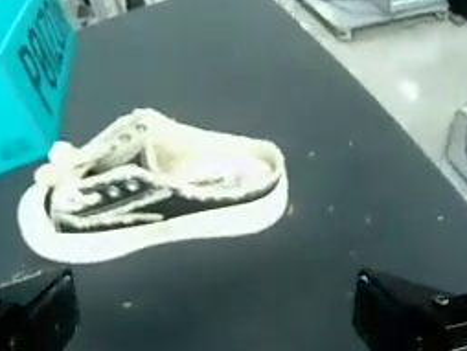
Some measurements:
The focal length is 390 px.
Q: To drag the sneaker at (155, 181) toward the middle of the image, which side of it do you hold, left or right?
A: right
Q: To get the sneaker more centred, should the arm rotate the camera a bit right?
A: no
